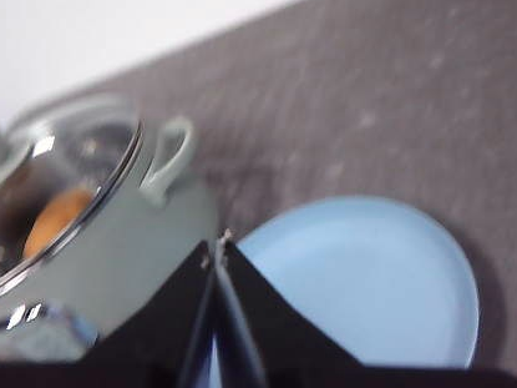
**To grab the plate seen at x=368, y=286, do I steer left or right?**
It's right for the plate seen at x=368, y=286.

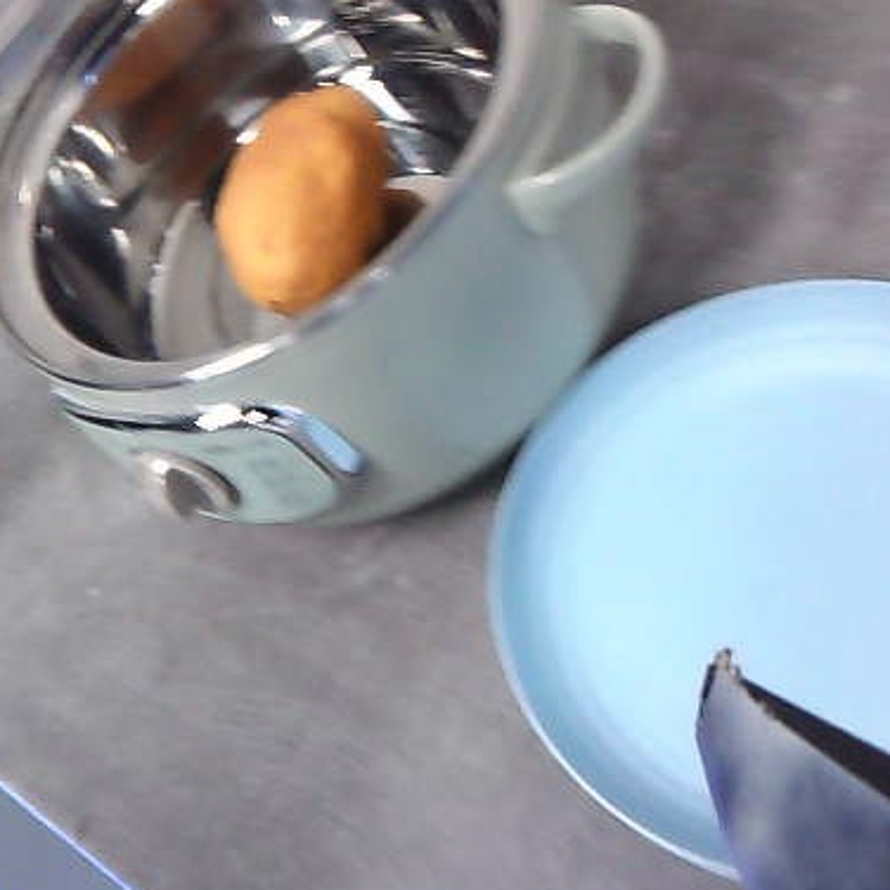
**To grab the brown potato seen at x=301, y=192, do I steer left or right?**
It's left for the brown potato seen at x=301, y=192.

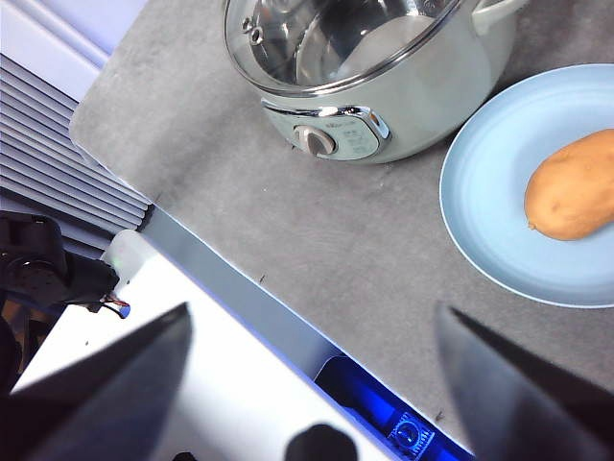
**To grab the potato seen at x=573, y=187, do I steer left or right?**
It's right for the potato seen at x=573, y=187.

